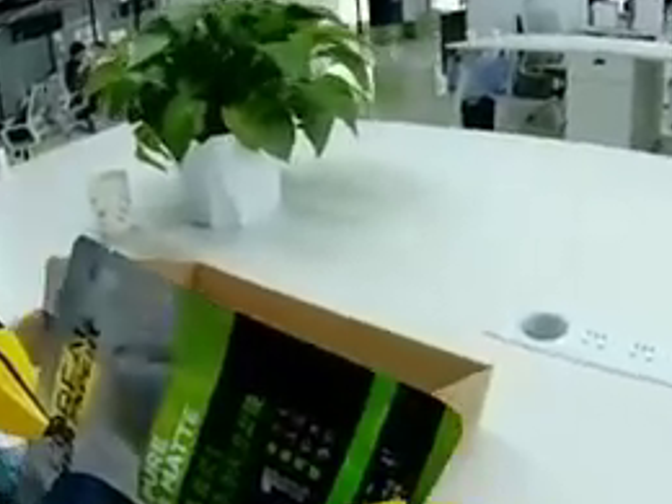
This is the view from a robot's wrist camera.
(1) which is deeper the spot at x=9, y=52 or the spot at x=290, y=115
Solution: spot at x=9, y=52
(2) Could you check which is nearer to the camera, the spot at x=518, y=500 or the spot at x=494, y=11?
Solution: spot at x=518, y=500
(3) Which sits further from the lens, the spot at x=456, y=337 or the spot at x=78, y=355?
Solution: spot at x=456, y=337
